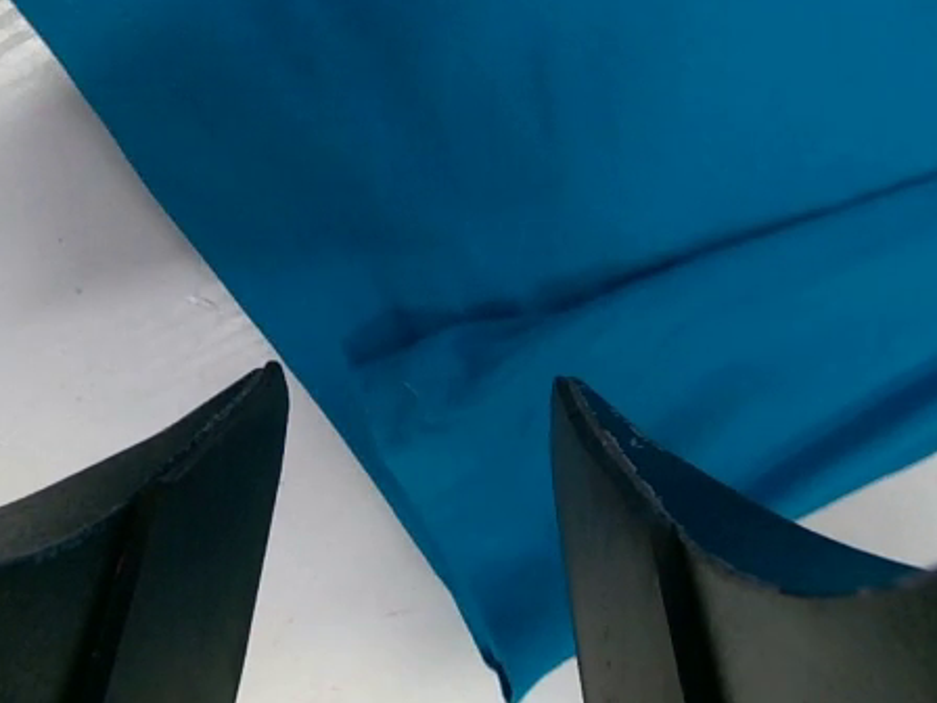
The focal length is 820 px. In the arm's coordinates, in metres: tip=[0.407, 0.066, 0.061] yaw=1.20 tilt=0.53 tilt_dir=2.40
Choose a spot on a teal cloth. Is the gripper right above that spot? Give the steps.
Teal cloth: at (691, 99)
Where the gripper would land: (383, 292)
Error right in the image: about 0.072 m
Error up in the image: about 0.043 m
Image right, in the arm's axes = (cos(yaw), sin(yaw)) = (cos(1.20), sin(1.20)) = (0.362, 0.932)
Image up, in the arm's axes = (-sin(yaw), cos(yaw)) = (-0.932, 0.362)
Move = error right * image right + error up * image up = 0.072 * (0.362, 0.932) + 0.043 * (-0.932, 0.362) = (-0.014, 0.083) m
New position = tip + move = (0.407, 0.066) + (-0.014, 0.083) = (0.393, 0.149) m
Length of the move = sqrt((-0.014)^2 + 0.083^2) = 0.084 m
Lined up (within 0.02 m)? 0.084 >= 0.02, so no
